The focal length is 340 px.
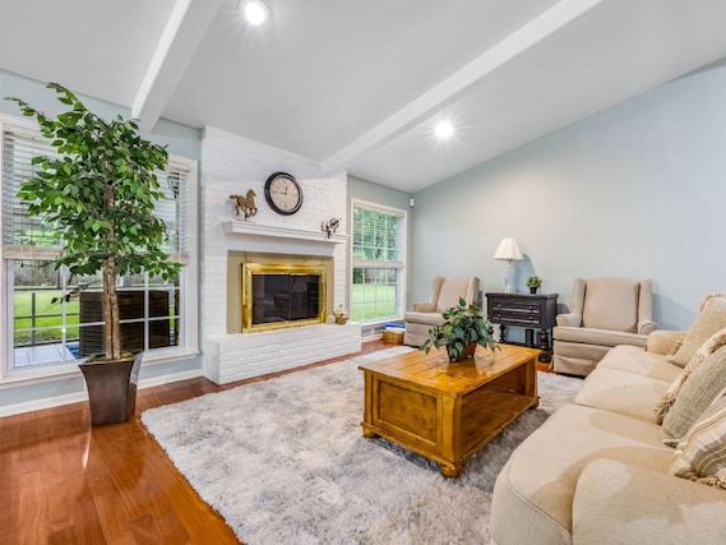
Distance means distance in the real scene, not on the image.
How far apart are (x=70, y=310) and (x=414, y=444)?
287 cm

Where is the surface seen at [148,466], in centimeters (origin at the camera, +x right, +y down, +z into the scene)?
(-114, 104, 187)

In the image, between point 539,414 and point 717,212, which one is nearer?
point 539,414

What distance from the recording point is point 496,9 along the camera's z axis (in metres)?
2.30

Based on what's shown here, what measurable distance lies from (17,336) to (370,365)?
2675 mm

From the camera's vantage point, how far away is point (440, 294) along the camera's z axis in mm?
4955

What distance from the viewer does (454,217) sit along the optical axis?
5.17 metres

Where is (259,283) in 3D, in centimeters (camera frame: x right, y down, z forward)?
(-110, 12, 370)

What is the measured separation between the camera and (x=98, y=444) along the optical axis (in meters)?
2.12

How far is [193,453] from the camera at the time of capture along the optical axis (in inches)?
76.7

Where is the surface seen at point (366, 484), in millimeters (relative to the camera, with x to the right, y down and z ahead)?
(23, 1020, 1636)

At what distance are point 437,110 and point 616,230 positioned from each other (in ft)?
8.41

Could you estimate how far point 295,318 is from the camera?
4011mm

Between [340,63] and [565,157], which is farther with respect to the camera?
[565,157]

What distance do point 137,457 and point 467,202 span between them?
4673 mm

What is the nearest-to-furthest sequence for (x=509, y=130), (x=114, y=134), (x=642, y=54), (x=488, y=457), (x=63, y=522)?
(x=63, y=522) < (x=488, y=457) < (x=114, y=134) < (x=642, y=54) < (x=509, y=130)

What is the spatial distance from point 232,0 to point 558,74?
112 inches

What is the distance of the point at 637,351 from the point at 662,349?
19 cm

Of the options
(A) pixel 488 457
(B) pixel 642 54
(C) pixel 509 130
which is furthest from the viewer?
(C) pixel 509 130

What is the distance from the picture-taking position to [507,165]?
4.64m

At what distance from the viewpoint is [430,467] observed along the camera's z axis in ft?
5.78

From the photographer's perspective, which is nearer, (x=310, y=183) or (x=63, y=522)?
(x=63, y=522)

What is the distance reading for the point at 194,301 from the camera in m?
3.39
